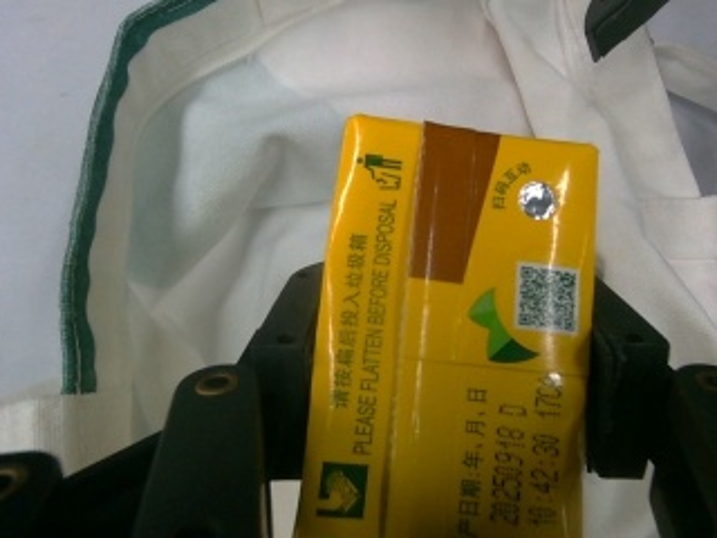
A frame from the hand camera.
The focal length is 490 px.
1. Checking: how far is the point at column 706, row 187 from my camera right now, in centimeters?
24.3 centimeters
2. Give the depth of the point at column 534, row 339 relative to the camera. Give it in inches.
2.8 inches
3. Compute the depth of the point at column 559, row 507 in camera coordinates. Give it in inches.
2.6 inches
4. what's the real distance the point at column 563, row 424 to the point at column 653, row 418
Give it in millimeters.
14 millimeters
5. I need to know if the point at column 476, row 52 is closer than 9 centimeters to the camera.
no
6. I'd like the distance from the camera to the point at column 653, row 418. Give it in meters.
0.069 meters
